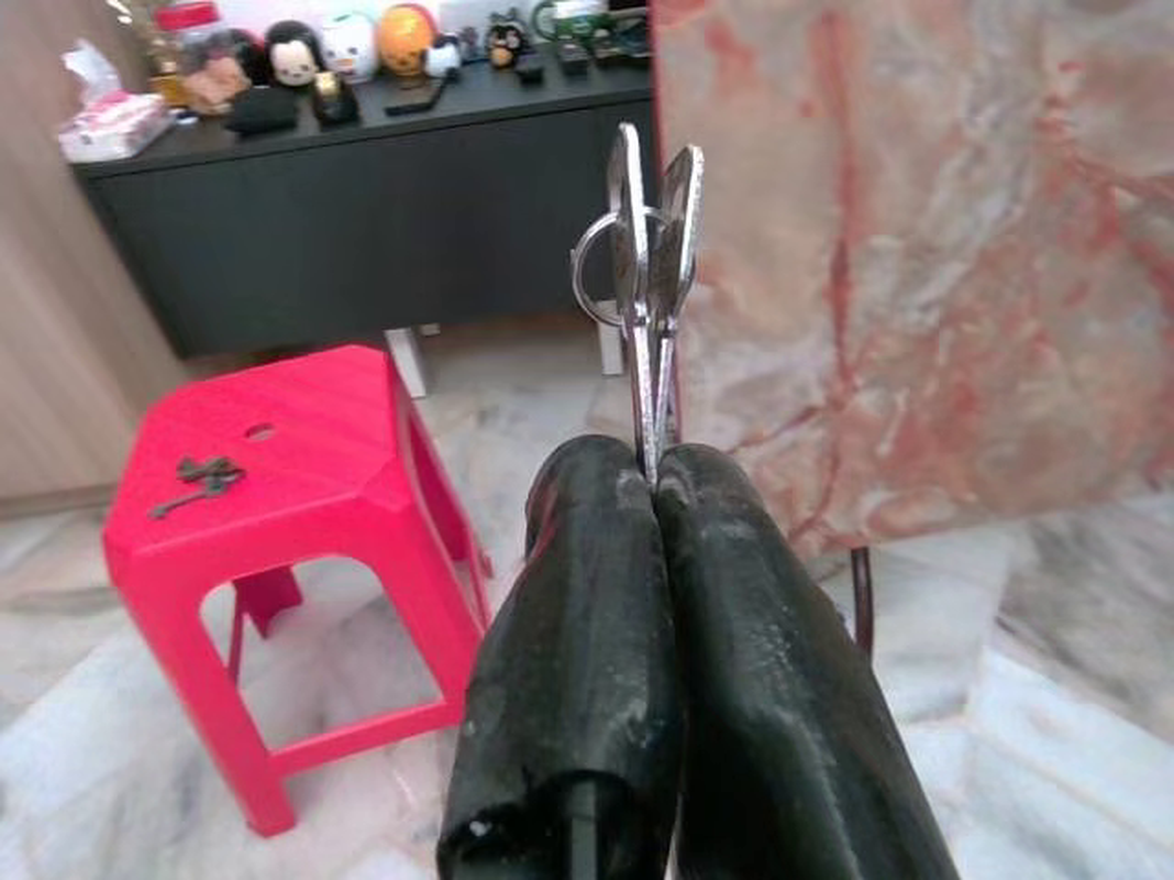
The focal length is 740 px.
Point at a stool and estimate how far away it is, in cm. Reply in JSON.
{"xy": [343, 477], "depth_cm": 64.3}
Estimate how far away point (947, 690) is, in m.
0.86
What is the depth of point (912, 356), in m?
0.64
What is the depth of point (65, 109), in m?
1.06
